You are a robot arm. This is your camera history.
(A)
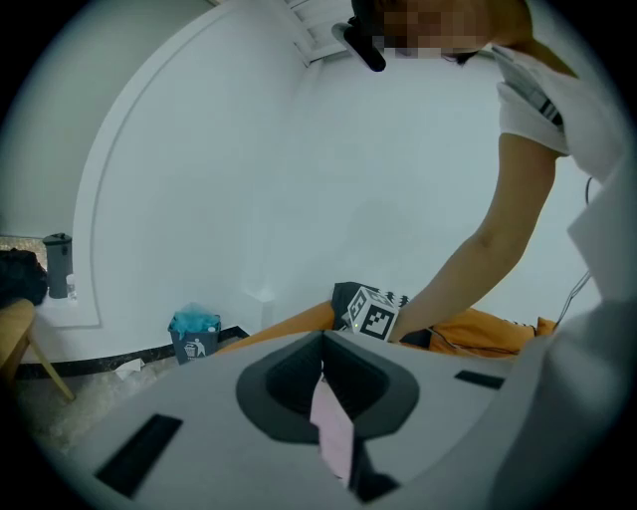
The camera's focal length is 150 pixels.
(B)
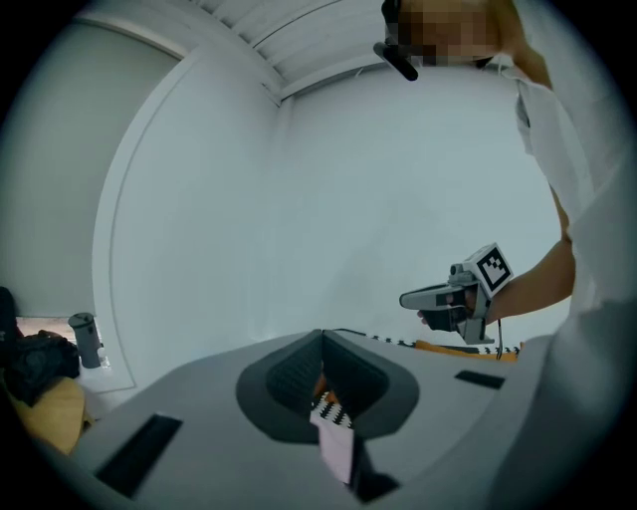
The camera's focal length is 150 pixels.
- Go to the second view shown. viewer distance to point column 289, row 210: 104.9 cm
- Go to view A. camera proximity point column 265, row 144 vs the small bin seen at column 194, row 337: The small bin seen at column 194, row 337
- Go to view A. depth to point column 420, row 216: 62.0 cm
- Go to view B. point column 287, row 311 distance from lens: 101.6 cm
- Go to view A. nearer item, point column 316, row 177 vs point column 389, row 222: Point column 389, row 222
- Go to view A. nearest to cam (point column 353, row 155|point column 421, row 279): Point column 421, row 279
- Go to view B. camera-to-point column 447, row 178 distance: 59.4 cm
